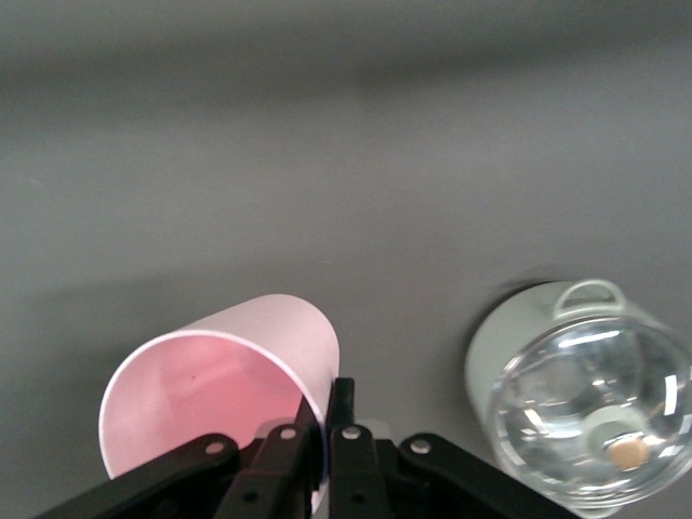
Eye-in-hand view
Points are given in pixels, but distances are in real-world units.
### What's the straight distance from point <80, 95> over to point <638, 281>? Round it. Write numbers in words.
seventy-six centimetres

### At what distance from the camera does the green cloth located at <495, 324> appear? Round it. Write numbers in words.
no green cloth in view

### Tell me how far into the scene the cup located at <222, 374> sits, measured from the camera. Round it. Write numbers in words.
twenty-one centimetres

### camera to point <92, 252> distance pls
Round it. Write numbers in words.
fifty-eight centimetres

